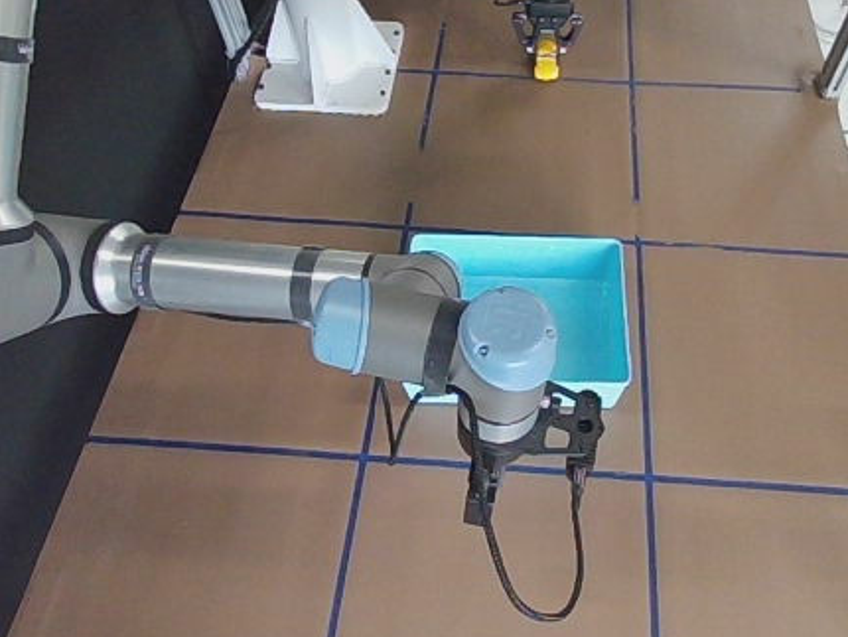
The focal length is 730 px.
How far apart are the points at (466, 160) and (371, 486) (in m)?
0.610
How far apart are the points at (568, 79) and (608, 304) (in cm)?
53.3
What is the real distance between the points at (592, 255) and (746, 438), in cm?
35.0
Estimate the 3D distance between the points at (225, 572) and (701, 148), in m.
1.039
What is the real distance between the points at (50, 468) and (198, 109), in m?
0.772
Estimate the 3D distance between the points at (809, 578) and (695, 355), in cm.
33.3
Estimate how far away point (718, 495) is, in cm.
99.3
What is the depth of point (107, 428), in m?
1.048
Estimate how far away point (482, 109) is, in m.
1.423
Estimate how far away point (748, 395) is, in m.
1.080
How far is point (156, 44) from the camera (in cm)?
132.5
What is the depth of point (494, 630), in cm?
89.8
